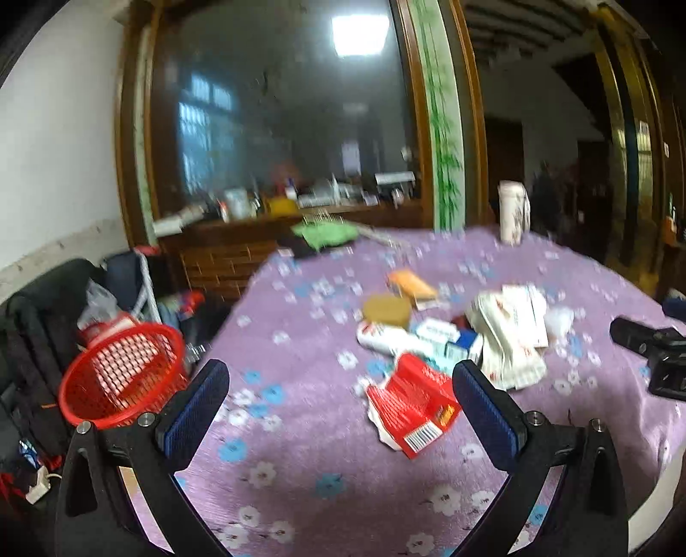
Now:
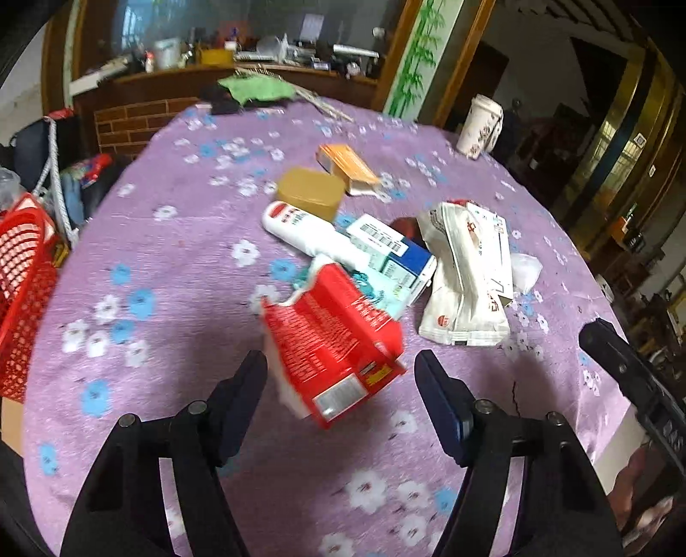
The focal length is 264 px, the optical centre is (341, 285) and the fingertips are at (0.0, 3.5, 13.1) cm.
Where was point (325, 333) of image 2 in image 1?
[408, 398]
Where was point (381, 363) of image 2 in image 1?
[447, 405]
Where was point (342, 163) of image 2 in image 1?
[407, 286]
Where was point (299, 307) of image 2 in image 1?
[390, 387]
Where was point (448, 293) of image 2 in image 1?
[494, 356]
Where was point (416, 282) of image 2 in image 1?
[469, 355]
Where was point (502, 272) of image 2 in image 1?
[537, 331]
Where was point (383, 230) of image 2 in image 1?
[441, 326]
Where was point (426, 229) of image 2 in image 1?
[471, 317]
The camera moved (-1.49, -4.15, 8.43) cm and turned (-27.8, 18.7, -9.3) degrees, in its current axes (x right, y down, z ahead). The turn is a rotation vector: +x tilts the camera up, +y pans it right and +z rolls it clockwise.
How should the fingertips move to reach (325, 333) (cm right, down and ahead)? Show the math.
Match in image 1: (408, 398)
Lens distortion: too large to triangulate
Estimated depth ≈ 16.7 cm
Right of the camera = (x - centre x) × depth / focal length = (325 - 341) × 16.7 / 264 = -1.0 cm
Down from the camera = (y - centre y) × depth / focal length = (333 - 285) × 16.7 / 264 = 3.0 cm
Offset = (right, down, depth) - fingertips = (-1.0, 3.0, 16.7) - (0.0, 3.5, 13.1) = (-1.0, -0.5, 3.6) cm
Would the fingertips close on that exact spot? no
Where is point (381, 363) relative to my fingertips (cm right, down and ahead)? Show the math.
Match in image 1: (447, 405)
Lens distortion: too large to triangulate
Estimated depth ≈ 14.4 cm
Right of the camera ≈ 2.3 cm
Down from the camera ≈ 4.4 cm
Offset = (right, down, depth) - fingertips = (2.3, 4.4, 14.4) - (0.0, 3.5, 13.1) = (2.3, 0.9, 1.3) cm
Would the fingertips close on that exact spot? maybe
